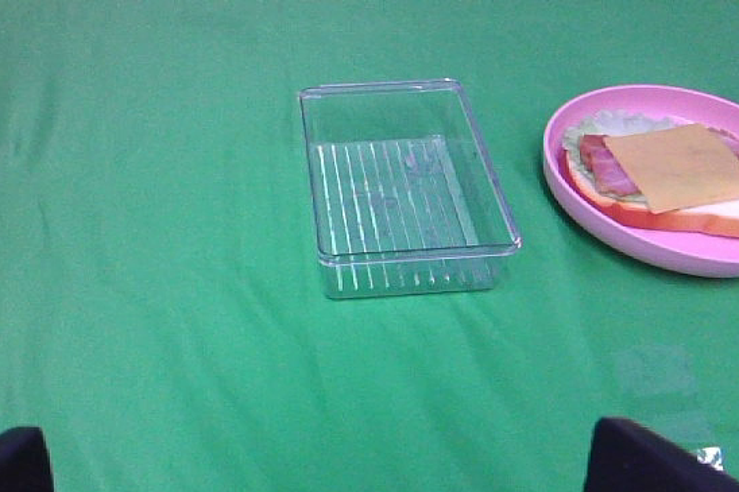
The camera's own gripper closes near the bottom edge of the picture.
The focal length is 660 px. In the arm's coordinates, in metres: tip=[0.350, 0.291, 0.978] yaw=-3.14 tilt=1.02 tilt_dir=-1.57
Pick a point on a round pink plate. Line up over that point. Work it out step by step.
Round pink plate: pixel (700, 255)
Spot straight below the gripper: below the picture
Error right in the picture ≈ 0.262 m
Error up in the picture ≈ 0.249 m
Picture right, in the arm's axes = (cos(yaw), sin(yaw)) = (cos(-3.14), sin(-3.14)) = (-1.000, -0.002)
Picture up, in the arm's axes = (-sin(yaw), cos(yaw)) = (0.002, -1.000)
Move = error right · picture right + error up · picture up = 0.262 · (-1.000, -0.002) + 0.249 · (0.002, -1.000) = (-0.262, -0.250) m
Goal = tip + move = (0.350, 0.291) + (-0.262, -0.250) = (0.088, 0.041) m
Distance to move = √((-0.262)² + (-0.250)²) = 0.362 m
Lined up before moving (within 0.02 m)? 0.362 ≥ 0.02, so no
